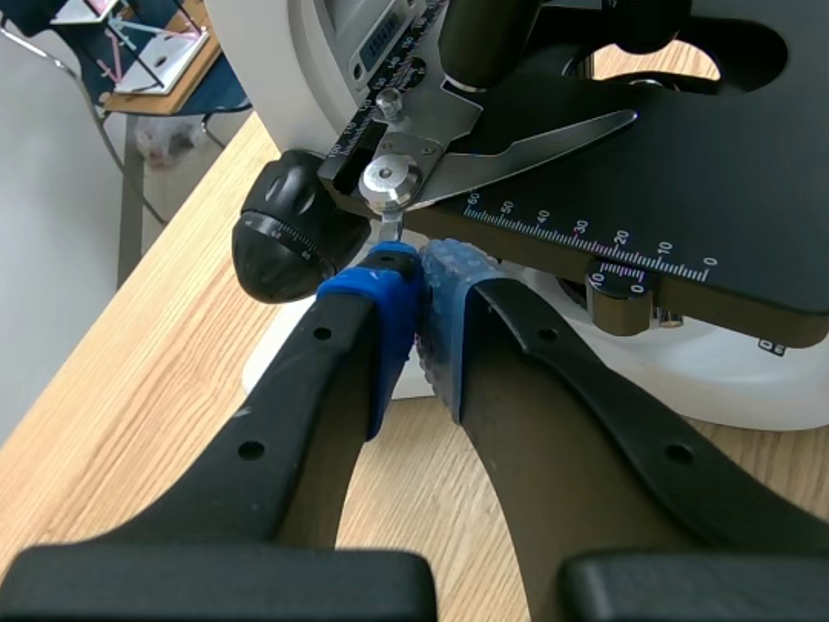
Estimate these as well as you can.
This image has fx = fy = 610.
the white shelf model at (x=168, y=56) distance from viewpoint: 1119 millimeters
